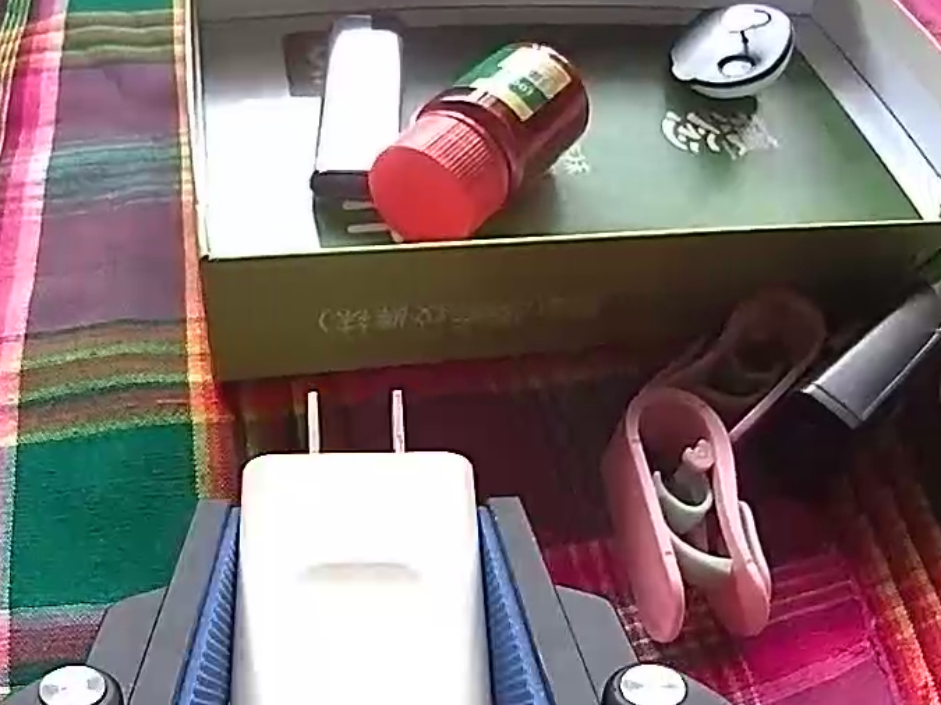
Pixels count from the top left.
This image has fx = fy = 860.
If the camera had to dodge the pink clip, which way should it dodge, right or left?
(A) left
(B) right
A
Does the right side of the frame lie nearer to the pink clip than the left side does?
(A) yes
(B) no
A
